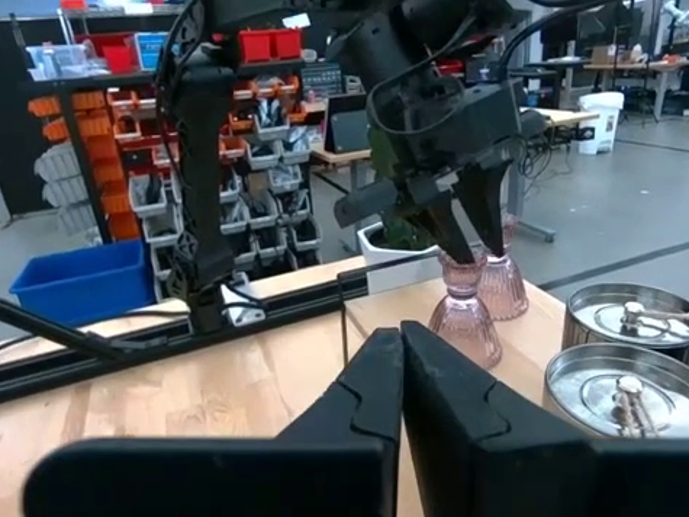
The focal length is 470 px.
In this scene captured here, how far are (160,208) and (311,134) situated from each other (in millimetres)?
960

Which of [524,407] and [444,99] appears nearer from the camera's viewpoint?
[524,407]

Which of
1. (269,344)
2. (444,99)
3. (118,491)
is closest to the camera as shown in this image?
(118,491)

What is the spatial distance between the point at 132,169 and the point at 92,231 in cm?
62.6

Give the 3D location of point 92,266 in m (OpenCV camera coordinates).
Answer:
(-1.355, 0.043, 2.522)

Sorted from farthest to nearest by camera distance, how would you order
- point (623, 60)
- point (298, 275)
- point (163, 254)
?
point (623, 60) → point (163, 254) → point (298, 275)

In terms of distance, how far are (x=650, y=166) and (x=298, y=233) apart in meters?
3.710

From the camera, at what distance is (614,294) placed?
1.012 feet

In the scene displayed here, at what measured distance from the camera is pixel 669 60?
5334mm

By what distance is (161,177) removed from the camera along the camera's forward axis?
234.1cm

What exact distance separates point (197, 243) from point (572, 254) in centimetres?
270.4

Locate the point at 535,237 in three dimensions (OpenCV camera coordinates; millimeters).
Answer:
(1287, -142, 3110)

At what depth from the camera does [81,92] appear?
2.487 metres

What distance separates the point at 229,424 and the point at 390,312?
24.8 centimetres

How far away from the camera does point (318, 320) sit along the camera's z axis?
2.540 ft

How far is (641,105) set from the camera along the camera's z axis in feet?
18.515

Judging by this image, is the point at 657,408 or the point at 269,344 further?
the point at 269,344

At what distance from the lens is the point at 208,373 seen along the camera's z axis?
662 millimetres

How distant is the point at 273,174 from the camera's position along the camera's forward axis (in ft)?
8.284

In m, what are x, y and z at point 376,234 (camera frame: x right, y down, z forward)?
(0.049, -0.037, 0.722)

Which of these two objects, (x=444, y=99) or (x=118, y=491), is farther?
(x=444, y=99)

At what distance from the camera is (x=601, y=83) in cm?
560.2

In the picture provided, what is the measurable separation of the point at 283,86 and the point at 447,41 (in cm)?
222.4
